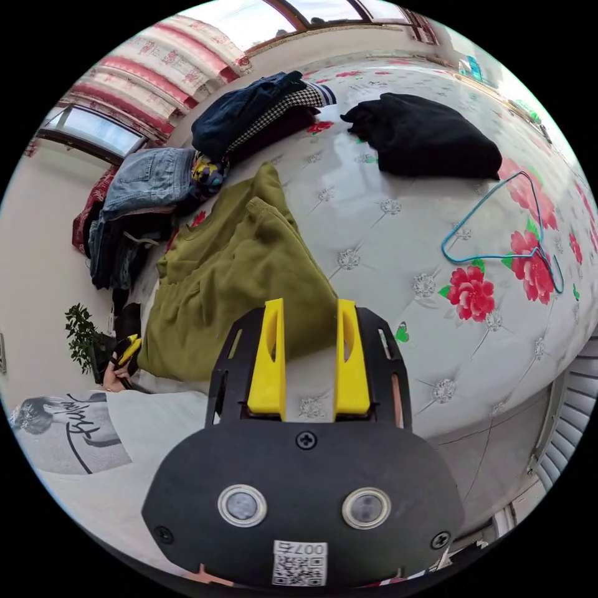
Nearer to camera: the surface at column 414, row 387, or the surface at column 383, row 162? From the camera's viewpoint, the closer of the surface at column 414, row 387 and the surface at column 383, row 162 is the surface at column 414, row 387.
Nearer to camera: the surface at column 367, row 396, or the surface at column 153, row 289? From the camera's viewpoint, the closer of the surface at column 367, row 396 and the surface at column 153, row 289 is the surface at column 367, row 396.
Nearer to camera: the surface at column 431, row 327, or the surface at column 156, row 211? From the camera's viewpoint, the closer of the surface at column 431, row 327 and the surface at column 156, row 211 is the surface at column 431, row 327.
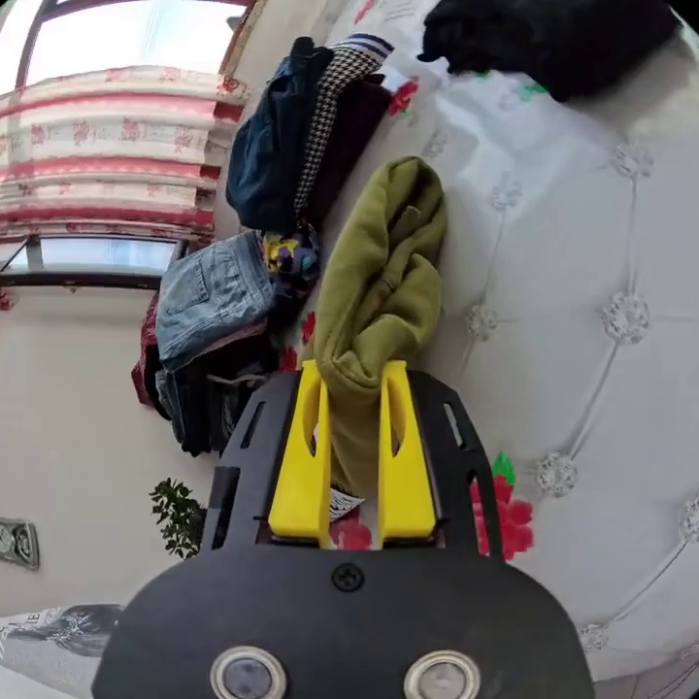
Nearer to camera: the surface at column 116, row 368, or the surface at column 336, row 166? From the camera's viewpoint, the closer of the surface at column 116, row 368 and the surface at column 336, row 166 is the surface at column 336, row 166.
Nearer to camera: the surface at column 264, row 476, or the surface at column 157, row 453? From the camera's viewpoint, the closer of the surface at column 264, row 476 and the surface at column 157, row 453 is the surface at column 264, row 476.
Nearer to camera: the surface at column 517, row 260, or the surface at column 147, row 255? From the camera's viewpoint, the closer of the surface at column 517, row 260 and the surface at column 147, row 255 is the surface at column 517, row 260.
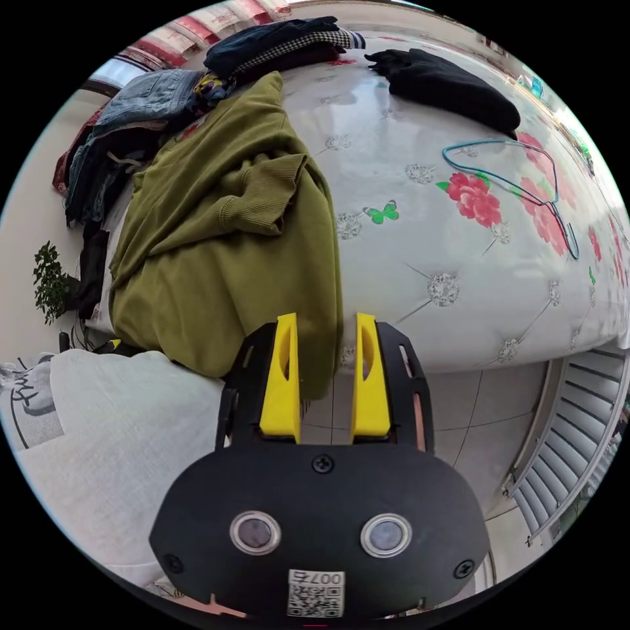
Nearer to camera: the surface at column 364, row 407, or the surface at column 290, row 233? From the camera's viewpoint, the closer of the surface at column 364, row 407 and the surface at column 290, row 233 is the surface at column 364, row 407.
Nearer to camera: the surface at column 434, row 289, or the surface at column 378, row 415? From the camera's viewpoint, the closer of the surface at column 434, row 289 and the surface at column 378, row 415 is the surface at column 378, row 415.
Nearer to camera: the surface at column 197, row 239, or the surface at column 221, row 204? From the camera's viewpoint, the closer of the surface at column 197, row 239 and the surface at column 221, row 204 is the surface at column 221, row 204.
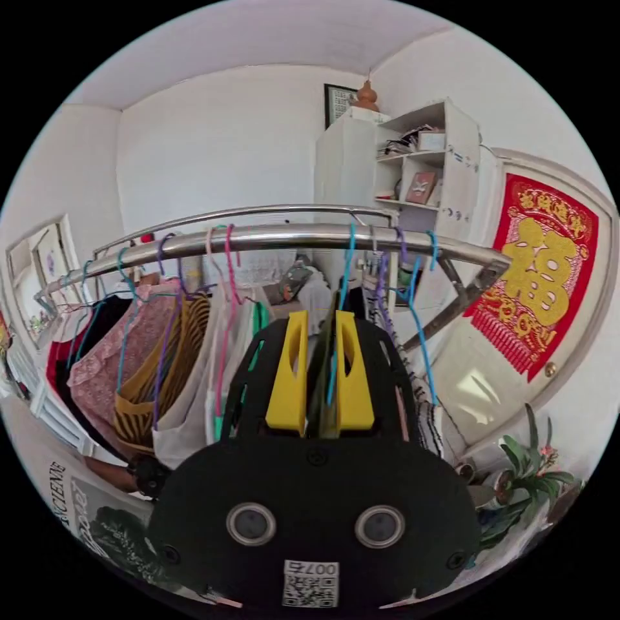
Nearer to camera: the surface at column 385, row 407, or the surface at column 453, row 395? From the camera's viewpoint, the closer of the surface at column 385, row 407 and the surface at column 453, row 395 is the surface at column 385, row 407.
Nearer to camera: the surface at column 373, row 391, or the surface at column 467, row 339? From the camera's viewpoint, the closer of the surface at column 373, row 391 and the surface at column 467, row 339 is the surface at column 373, row 391.
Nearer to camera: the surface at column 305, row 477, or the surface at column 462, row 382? From the camera's viewpoint, the closer of the surface at column 305, row 477 and the surface at column 462, row 382 is the surface at column 305, row 477.
